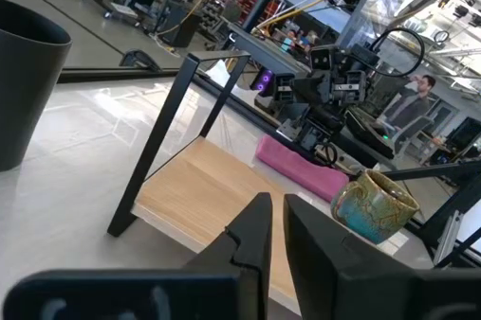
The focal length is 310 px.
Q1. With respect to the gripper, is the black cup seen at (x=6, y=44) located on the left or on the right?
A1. Left

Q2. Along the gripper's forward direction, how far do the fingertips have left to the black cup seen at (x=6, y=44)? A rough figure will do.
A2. 13 centimeters

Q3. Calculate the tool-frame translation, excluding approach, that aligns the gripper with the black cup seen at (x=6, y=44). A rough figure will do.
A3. 18 centimeters left, then 5 centimeters up

